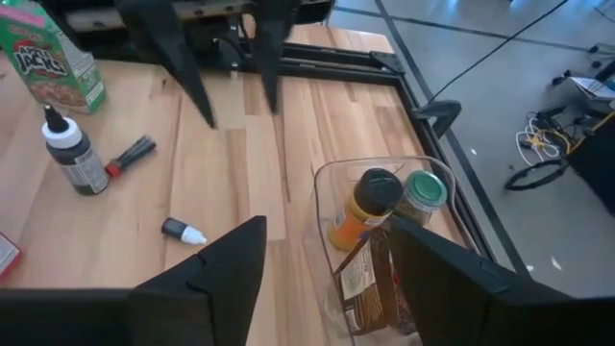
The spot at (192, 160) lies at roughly 0.411 m from the camera.
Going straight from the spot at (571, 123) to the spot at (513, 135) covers 0.560 m.
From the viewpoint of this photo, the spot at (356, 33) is 0.695 m away.
